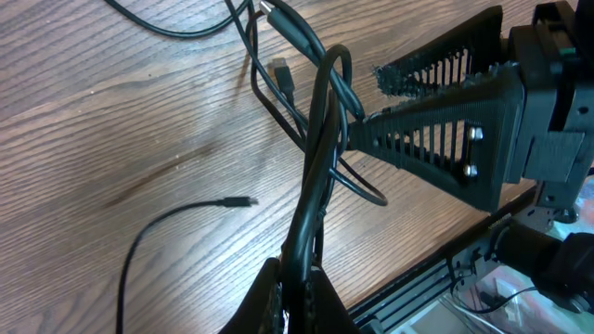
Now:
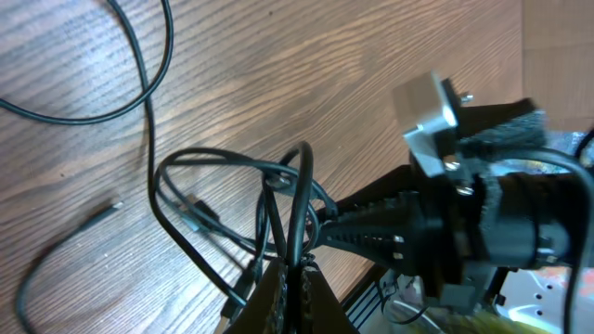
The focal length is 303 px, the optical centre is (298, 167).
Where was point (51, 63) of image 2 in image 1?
out of view
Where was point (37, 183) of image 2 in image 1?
[131, 78]
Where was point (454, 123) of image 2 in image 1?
out of view
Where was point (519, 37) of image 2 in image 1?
out of view
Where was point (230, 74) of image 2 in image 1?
out of view
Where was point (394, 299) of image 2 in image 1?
[470, 286]
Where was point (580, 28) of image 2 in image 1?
out of view
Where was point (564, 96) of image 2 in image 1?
out of view
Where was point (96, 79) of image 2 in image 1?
out of view
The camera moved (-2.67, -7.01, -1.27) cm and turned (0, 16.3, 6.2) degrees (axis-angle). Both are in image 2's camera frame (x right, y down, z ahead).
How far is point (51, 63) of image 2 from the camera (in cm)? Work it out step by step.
In image 1: out of view, so can't triangulate
Estimated depth ~ 21.6 cm
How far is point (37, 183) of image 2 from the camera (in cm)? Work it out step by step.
In image 1: (131, 78)
Lens distortion: small
Corrected for the turn = (131, 78) rotated by (0, -16.3, -6.2) degrees = (-19, 85)
Disparity in y = 85 - 183 = -98 px
Pixels from centre = 85 - 167 = -82 px
Depth = (focal length * move down - pixels from centre * move ahead) / disparity = (303 * (-7.01) - (-82) * (-1.27)) / (-98) = (-2124.03 - 104.14) / (-98) = -2228.17 / (-98) = 22.7 cm
